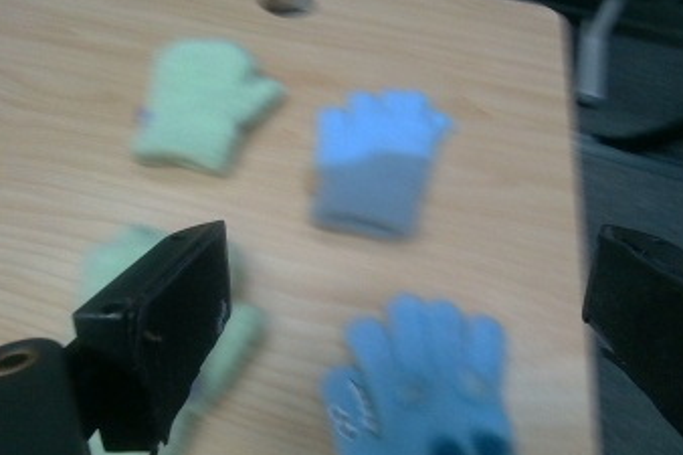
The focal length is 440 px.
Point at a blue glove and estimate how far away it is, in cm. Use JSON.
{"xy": [380, 138], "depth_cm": 27.3}
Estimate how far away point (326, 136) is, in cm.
28.1
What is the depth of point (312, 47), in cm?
35.0
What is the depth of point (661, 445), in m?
0.782
